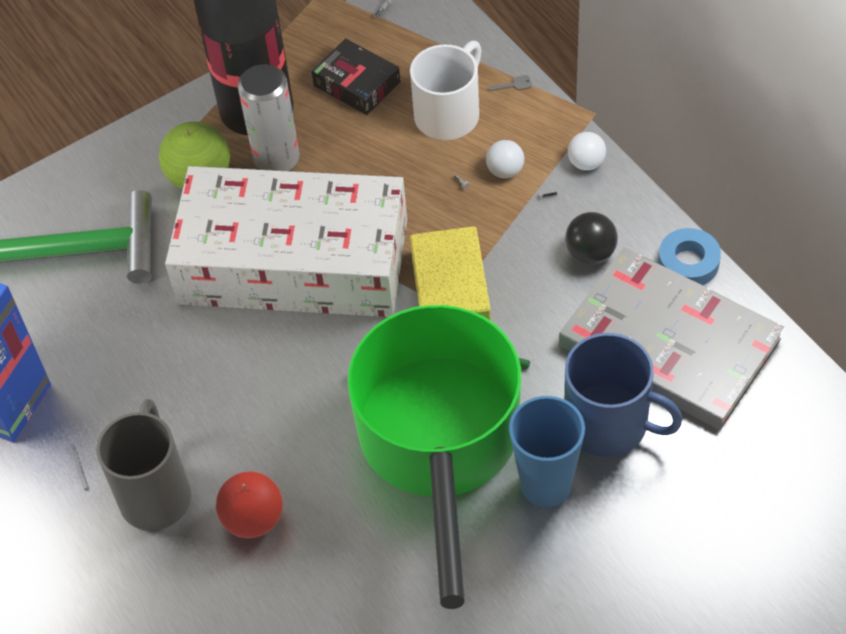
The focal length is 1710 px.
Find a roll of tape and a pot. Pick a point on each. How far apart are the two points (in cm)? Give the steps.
Roll of tape: at (693, 244), depth ≈ 184.1 cm
Pot: at (432, 404), depth ≈ 175.4 cm
Offset in the image plane ≈ 32.9 cm
Depth offset = 184.1 − 175.4 = 8.7 cm
Straight-line distance = √(offset in the image plane² + depth offset²) = √(32.9² + 8.7²) = 34.0 cm
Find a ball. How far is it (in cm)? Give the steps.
Position in the image: (591, 238)
Edge pixels: (565, 238), (617, 238)
Span in pixels = 617 − 565 = 52 px
Actual span ≈ 5.5 cm
Distance from the camera = focal length × actual span ÷ span in pixels = 1710 × 5.5 ÷ 52 = 180.9 cm
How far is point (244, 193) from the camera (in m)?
1.832
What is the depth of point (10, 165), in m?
2.801
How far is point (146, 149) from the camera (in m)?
1.973
